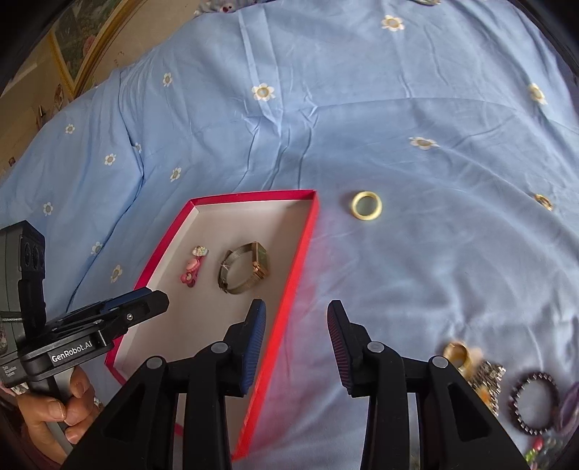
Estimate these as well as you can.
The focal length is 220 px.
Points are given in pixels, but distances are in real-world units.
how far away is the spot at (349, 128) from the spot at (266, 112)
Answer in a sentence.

The spot at (349, 128) lies at a distance from the spot at (266, 112) of about 6.9in.

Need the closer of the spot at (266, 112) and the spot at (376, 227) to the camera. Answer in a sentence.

Of the spot at (266, 112) and the spot at (376, 227), the lower depth value goes to the spot at (376, 227).

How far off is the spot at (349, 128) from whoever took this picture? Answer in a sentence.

The distance between the lens and the spot at (349, 128) is 13.7in.

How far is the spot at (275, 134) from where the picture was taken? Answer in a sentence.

The distance from the camera to the spot at (275, 134) is 16.3in.

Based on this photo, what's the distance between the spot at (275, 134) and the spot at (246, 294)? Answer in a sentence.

The actual distance between the spot at (275, 134) and the spot at (246, 294) is close to 13.4in.

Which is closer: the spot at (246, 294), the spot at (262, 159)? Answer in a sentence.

Of the spot at (262, 159) and the spot at (246, 294), the one nearer the lens is the spot at (246, 294).

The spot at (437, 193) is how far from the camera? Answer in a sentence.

From the lens, the spot at (437, 193) is about 8.1in away.

